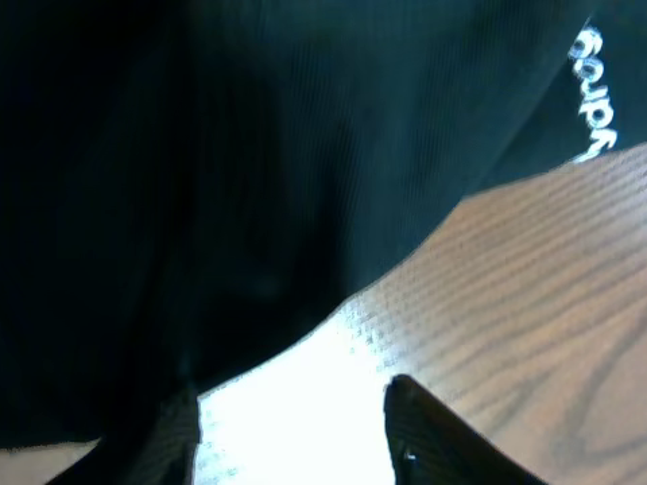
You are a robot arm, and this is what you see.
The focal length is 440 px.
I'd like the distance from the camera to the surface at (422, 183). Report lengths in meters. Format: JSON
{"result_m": 0.111}
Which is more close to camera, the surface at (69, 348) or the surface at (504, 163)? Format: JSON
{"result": "surface at (69, 348)"}
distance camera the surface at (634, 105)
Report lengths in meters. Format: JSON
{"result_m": 0.143}
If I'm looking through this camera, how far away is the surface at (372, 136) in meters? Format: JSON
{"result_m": 0.103}
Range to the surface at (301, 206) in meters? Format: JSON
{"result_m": 0.103}
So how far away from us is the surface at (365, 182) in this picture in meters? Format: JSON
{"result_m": 0.105}
